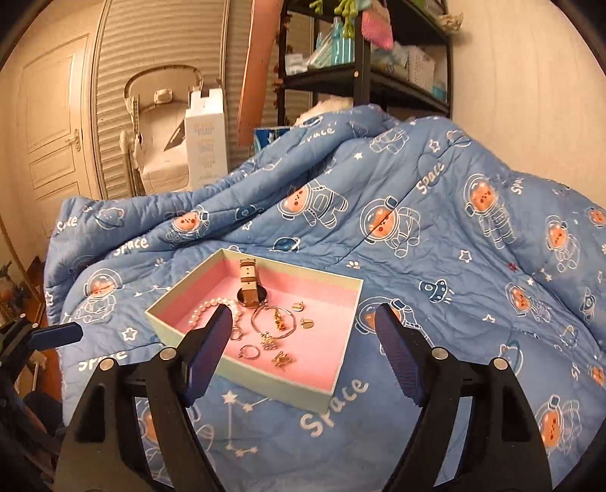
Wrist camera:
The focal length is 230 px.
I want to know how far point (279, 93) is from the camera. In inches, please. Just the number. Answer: 34.6
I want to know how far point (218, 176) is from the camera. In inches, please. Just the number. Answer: 24.3
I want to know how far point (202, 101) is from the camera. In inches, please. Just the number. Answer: 20.4
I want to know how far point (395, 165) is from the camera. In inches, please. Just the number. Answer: 13.3
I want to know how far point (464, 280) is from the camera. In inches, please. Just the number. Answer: 12.0
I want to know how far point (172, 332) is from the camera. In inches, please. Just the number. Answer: 7.2
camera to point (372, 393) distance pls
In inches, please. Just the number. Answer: 7.1
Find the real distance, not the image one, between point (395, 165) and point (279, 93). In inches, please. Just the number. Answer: 31.8
